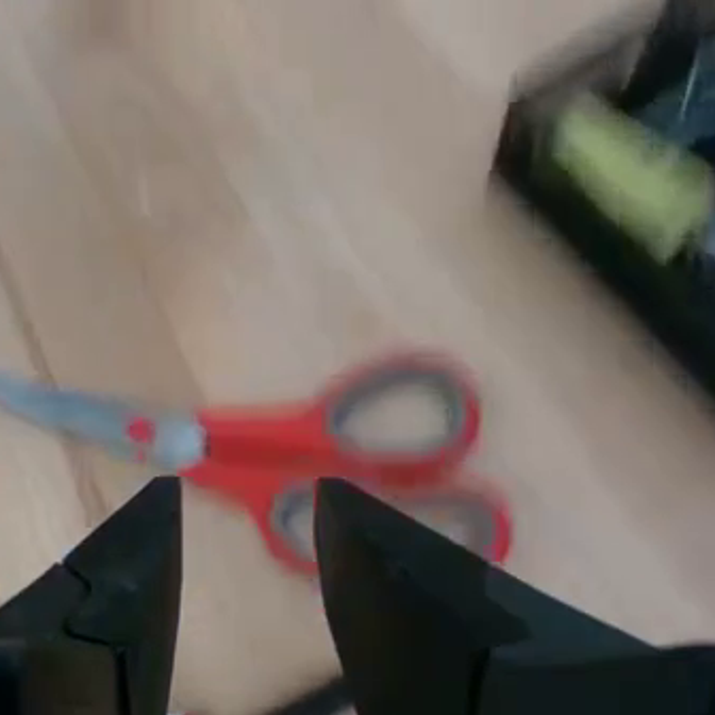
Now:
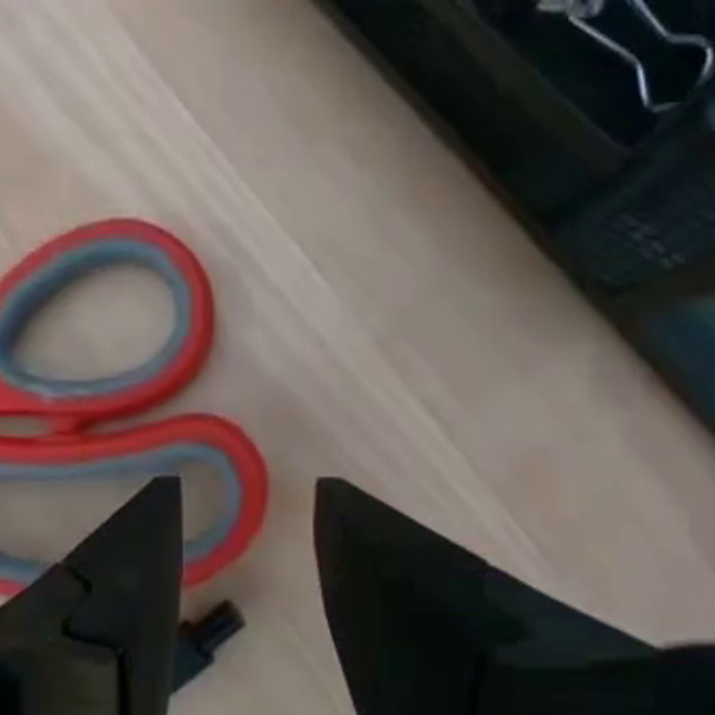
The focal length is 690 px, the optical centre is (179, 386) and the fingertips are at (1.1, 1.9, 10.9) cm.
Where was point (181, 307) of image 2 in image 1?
[456, 412]
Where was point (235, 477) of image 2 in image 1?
[493, 522]
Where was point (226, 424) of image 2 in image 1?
[484, 492]
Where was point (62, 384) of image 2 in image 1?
[374, 446]
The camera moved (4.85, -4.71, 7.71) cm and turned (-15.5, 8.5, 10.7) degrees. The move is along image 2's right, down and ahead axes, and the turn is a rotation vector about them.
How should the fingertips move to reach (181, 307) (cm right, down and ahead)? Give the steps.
In image 1: (456, 412)
Lens distortion: small
Without the rotation = (456, 412) rotated by (15.5, -8.5, -10.7) degrees = (333, 184)
Shift in x = 333 - 181 = 152 px
Pixels from centre = 333 - 179 = 154 px
Depth = (focal length * move right - pixels from centre * move ahead) / shift = (690 * 4.85 - 154 * 7.71) / 152 = (3346.5 - 1187.34) / 152 = 2159.16 / 152 = 14.2 cm
Right of the camera = (x - centre x) * depth / focal length = (181 - 179) * 14.2 / 690 = 0.0 cm
Down from the camera = (y - centre y) * depth / focal length = (307 - 386) * 14.2 / 690 = -1.6 cm
From the fingertips = (right, down, depth) - fingertips = (0.0, -1.6, 14.2) - (1.1, 1.9, 10.9) = (-1.1, -3.5, 3.3) cm
Is that point where the fingertips would close? no
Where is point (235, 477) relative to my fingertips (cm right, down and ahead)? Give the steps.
In image 1: (493, 522)
Lens distortion: small
Without the rotation = (493, 522) rotated by (15.5, -8.5, -10.7) degrees = (377, 284)
Shift in y = 284 - 477 = -193 px
Pixels from centre = 284 - 386 = -102 px
Depth = (focal length * move down - pixels from centre * move ahead) / shift = (690 * (-4.71) - (-102) * 7.71) / (-193) = (-3249.9 - (-786.42)) / (-193) = -2463.48 / (-193) = 12.8 cm
Right of the camera = (x - centre x) * depth / focal length = (235 - 179) * 12.8 / 690 = 1.0 cm
Down from the camera = (y - centre y) * depth / focal length = (477 - 386) * 12.8 / 690 = 1.7 cm
From the fingertips = (right, down, depth) - fingertips = (1.0, 1.7, 12.8) - (1.1, 1.9, 10.9) = (-0.1, -0.2, 1.9) cm
Is that point where the fingertips would close? no
